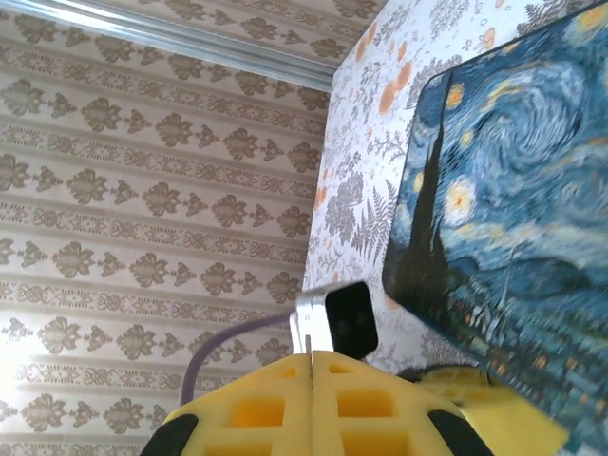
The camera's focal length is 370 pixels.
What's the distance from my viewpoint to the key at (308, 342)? 19.9 centimeters.
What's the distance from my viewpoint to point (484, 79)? 16.1 centimeters.
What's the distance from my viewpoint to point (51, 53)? 69.4 centimeters.
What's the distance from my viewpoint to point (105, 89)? 71.6 centimeters.
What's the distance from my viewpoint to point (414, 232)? 19.9 centimeters.
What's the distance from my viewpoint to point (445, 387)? 17.5 centimeters.
